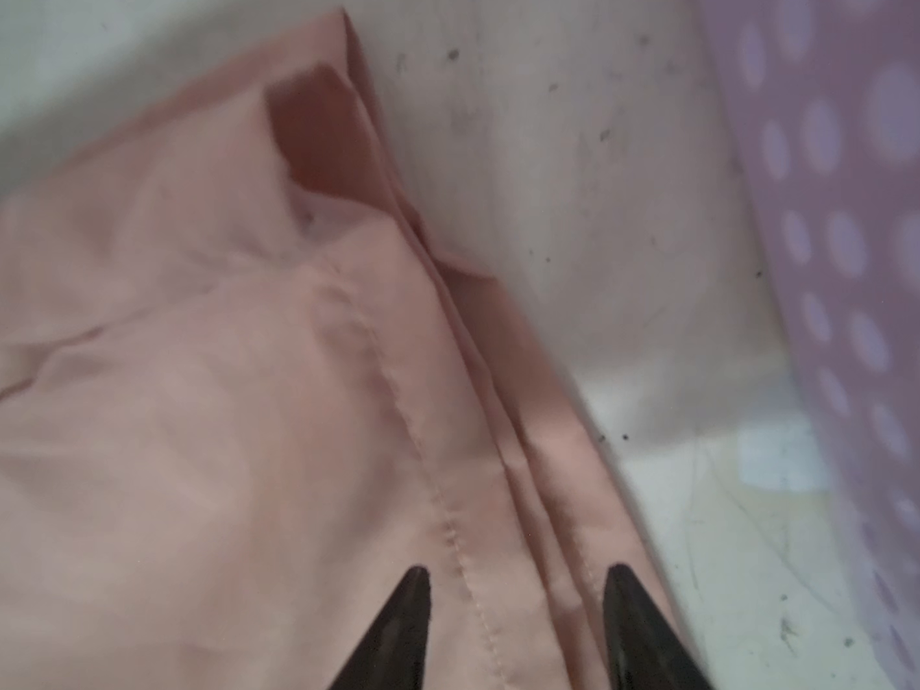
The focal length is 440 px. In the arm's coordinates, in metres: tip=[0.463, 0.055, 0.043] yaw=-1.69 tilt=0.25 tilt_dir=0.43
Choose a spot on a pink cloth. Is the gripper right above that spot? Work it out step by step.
Pink cloth: at (233, 406)
Going straight down, the gripper lands at: (523, 524)
Gap right in the image ≈ -0.070 m
Gap up in the image ≈ 0.031 m
Image right, in the arm's axes = (cos(yaw), sin(yaw)) = (cos(-1.69), sin(-1.69)) = (-0.119, -0.993)
Image up, in the arm's axes = (-sin(yaw), cos(yaw)) = (0.993, -0.119)
Move = gap right × image right + gap up × image up = -0.070 × (-0.119, -0.993) + 0.031 × (0.993, -0.119) = (0.039, 0.066) m
Goal = tip + move = (0.463, 0.055) + (0.039, 0.066) = (0.502, 0.121) m
Distance to move = √(0.039² + 0.066²) = 0.077 m
Lined up (within 0.02 m)? 0.077 ≥ 0.02, so no
